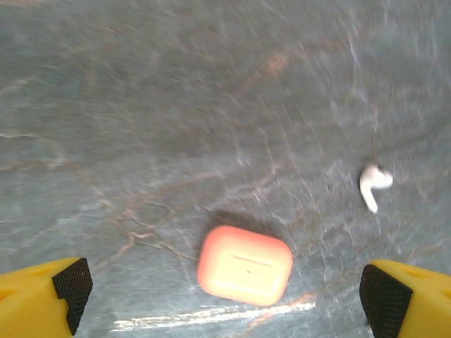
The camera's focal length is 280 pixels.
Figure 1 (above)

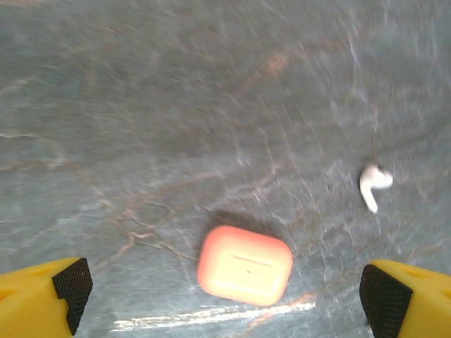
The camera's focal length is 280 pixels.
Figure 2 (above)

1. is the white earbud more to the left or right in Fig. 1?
Right.
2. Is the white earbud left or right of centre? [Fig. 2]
Right.
